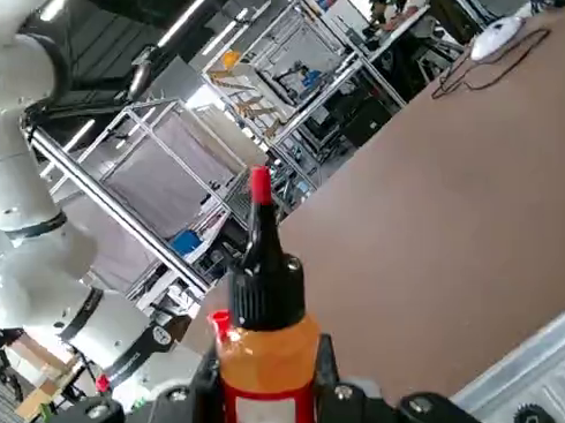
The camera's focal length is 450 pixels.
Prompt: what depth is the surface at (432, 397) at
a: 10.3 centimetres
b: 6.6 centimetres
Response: a

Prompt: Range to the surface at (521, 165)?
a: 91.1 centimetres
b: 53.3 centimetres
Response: b

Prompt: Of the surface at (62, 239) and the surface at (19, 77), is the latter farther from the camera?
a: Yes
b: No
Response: b

